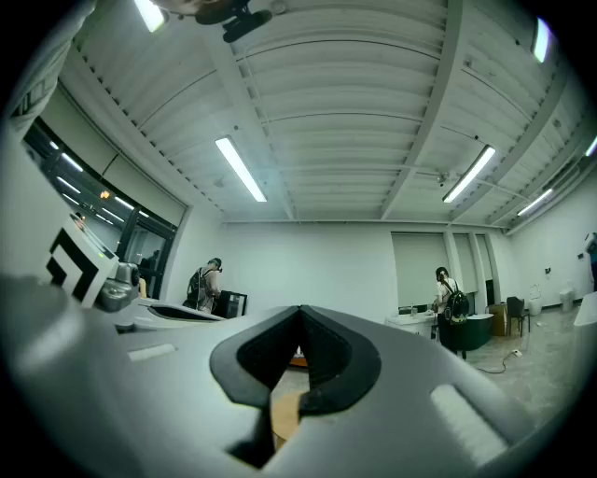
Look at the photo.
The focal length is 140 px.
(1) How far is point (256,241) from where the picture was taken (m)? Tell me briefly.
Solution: 3.18 m.
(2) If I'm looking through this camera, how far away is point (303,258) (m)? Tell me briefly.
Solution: It's roughly 2.84 m from the lens.
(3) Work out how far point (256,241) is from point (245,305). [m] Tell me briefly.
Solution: Just about 1.42 m.
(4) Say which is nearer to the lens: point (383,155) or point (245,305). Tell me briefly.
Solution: Point (383,155) is nearer the lens.
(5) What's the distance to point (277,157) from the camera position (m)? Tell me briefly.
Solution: Approximately 1.81 m.
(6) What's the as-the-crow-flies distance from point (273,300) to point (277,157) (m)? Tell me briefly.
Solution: My estimate is 2.48 m.
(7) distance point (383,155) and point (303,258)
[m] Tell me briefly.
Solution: Just about 2.23 m.
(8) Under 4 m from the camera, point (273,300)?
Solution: Yes
